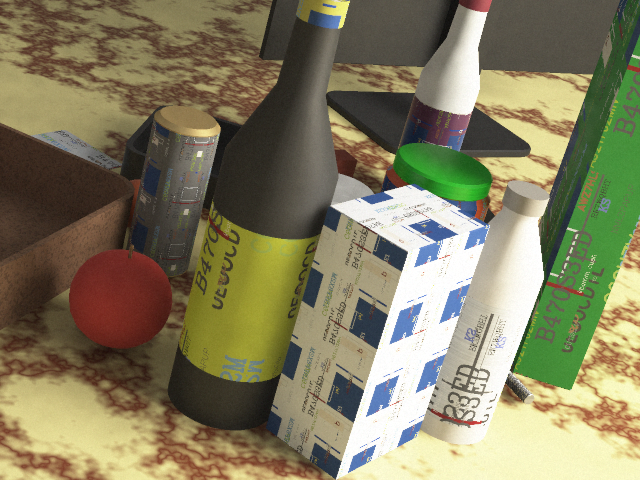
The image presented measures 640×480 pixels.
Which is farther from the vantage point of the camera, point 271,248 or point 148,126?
point 148,126

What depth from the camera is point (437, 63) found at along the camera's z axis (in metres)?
1.24

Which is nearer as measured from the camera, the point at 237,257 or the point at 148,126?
the point at 237,257

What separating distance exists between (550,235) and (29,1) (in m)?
0.81

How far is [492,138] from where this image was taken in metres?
1.53

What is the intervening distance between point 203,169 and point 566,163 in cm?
33.2

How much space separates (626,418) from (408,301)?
308mm

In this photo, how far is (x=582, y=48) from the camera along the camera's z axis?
63.43 inches

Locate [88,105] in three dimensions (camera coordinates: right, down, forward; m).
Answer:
(-0.242, -0.140, 1.330)

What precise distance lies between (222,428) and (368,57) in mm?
665

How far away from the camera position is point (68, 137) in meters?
1.24

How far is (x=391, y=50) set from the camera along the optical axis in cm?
144.5

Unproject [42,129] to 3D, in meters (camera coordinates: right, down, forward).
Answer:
(-0.271, -0.108, 1.245)

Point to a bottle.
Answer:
(261, 237)

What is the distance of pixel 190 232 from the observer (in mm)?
1026

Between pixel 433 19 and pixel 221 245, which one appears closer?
pixel 221 245

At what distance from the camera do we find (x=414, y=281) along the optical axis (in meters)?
0.80

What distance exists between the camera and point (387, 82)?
5.448 feet
